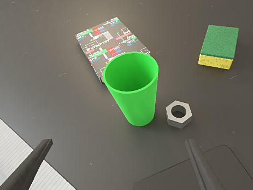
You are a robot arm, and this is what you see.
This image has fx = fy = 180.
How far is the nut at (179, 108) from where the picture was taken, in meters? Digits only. 0.308
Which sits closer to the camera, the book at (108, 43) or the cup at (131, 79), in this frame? cup
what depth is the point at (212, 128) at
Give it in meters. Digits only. 0.286
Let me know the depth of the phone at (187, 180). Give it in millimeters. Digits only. 243
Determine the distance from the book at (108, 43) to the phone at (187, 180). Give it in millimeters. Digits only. 330
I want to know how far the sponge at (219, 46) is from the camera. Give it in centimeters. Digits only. 34.5
